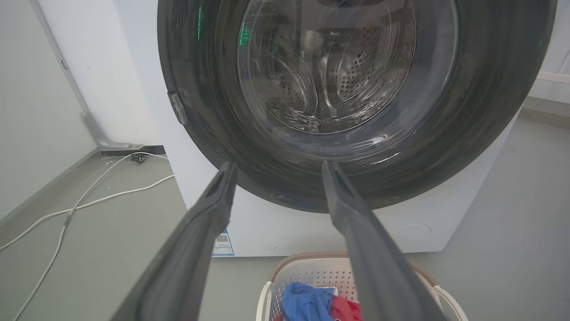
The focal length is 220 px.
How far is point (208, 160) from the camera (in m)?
0.398
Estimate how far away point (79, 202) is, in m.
0.828
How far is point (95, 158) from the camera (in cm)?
107.6
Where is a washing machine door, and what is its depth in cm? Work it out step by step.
Position in the image: (467, 112)
Opposite edges: (172, 106), (520, 106)
Size in the image = 520 - 172 = 348 px
Actual size ~ 48.3 cm
Distance from the camera = focal length * actual size / size in the image = 220 * 48.3 / 348 = 30.5 cm
